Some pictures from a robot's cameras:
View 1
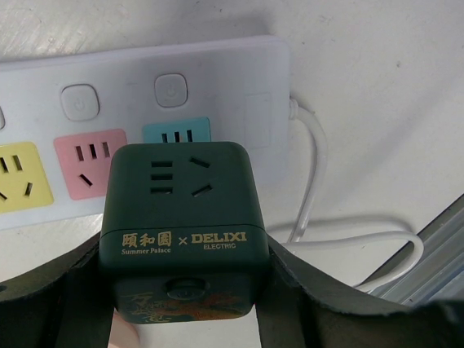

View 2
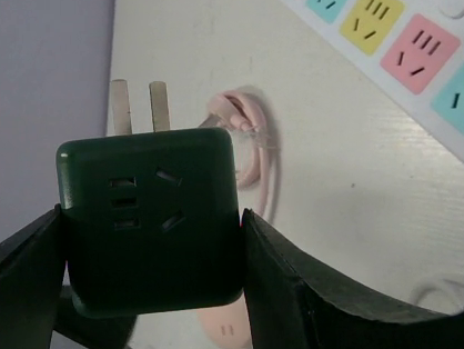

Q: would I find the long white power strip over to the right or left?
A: right
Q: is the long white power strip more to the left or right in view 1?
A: left
